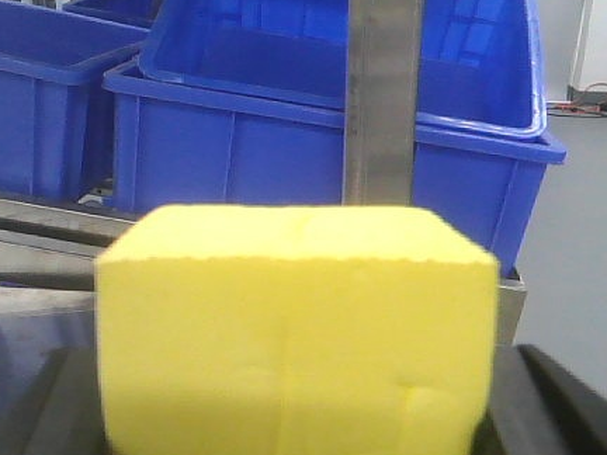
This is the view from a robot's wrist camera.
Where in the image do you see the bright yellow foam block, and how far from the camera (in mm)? (292, 315), 88 millimetres
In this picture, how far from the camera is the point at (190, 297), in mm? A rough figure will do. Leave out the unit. 85
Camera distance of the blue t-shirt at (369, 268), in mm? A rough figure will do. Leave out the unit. Can't see any blue t-shirt
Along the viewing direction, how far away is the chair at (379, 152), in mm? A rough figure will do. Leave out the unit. Not in this picture
